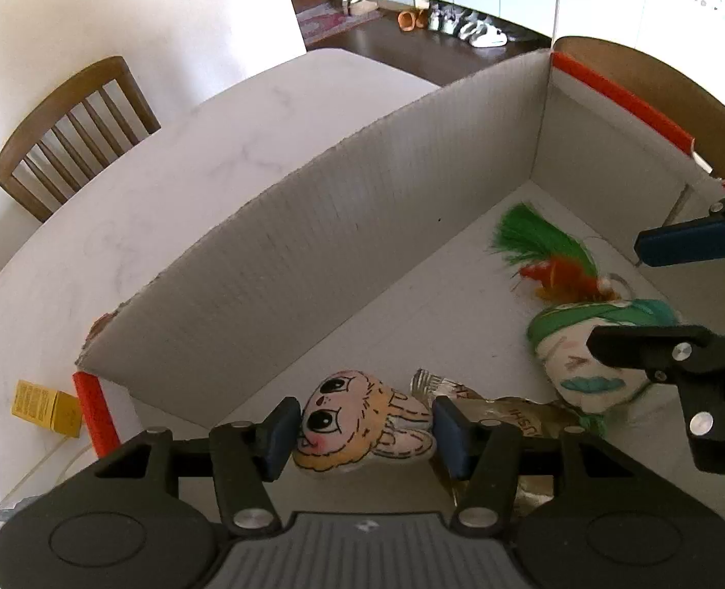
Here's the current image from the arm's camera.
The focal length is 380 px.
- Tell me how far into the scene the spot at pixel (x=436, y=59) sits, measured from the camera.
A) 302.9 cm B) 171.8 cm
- B) 171.8 cm
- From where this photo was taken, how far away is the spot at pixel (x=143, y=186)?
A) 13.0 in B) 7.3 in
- A) 13.0 in
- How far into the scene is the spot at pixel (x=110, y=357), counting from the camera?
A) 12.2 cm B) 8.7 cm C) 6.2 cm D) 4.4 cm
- A) 12.2 cm
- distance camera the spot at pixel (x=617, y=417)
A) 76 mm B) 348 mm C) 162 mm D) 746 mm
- C) 162 mm
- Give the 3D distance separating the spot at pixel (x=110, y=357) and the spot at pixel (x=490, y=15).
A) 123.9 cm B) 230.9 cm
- B) 230.9 cm
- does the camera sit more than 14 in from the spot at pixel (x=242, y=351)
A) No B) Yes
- A) No
